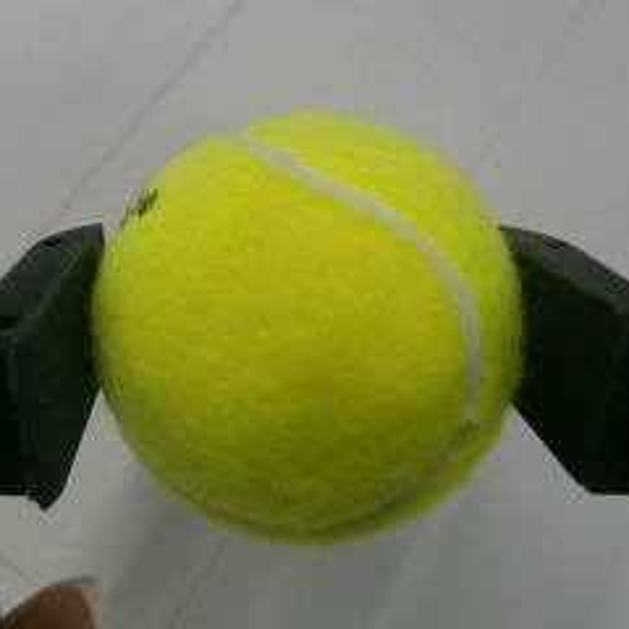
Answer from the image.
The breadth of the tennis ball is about 7 centimeters.
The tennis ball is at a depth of 7 centimeters.
